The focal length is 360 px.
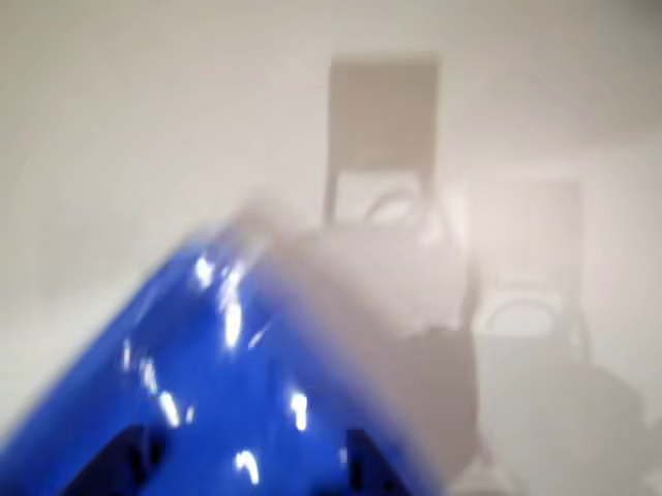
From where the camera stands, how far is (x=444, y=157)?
18.0cm

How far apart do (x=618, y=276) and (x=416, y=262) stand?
96mm

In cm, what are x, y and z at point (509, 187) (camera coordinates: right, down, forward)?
(8.9, -3.2, 17.8)

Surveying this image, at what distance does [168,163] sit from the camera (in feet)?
0.632

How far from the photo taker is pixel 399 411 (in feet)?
0.591

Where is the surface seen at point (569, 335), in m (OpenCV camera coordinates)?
(0.116, 0.040, 0.174)

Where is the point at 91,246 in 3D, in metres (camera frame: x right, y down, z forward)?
(-0.131, -0.004, 0.199)

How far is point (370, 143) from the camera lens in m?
0.183

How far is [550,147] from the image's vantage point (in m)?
0.175

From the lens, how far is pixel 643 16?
168 millimetres

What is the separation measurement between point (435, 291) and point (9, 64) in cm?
26.1

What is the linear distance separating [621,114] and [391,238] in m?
0.125

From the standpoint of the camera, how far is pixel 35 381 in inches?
7.91

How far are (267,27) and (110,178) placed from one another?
0.115 meters

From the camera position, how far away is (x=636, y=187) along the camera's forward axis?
0.172 metres

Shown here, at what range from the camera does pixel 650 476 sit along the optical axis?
17.1cm

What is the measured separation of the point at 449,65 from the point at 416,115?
1.12 inches

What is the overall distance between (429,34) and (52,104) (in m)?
0.201
